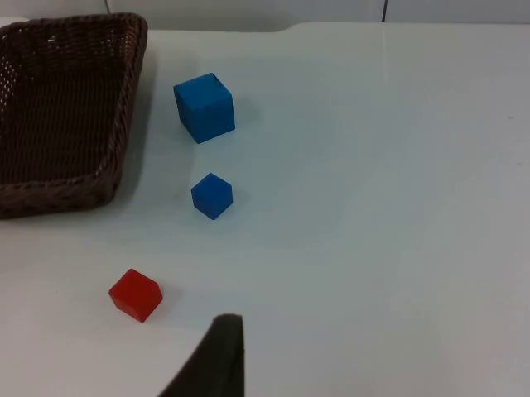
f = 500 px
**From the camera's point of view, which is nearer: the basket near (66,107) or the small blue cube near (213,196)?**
the small blue cube

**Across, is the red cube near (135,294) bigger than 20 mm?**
yes

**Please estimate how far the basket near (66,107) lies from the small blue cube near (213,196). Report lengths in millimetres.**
249 mm

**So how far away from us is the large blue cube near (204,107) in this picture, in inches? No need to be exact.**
21 in

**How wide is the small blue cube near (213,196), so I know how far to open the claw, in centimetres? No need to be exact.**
4 cm

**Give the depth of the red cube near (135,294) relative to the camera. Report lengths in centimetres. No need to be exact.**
41 cm

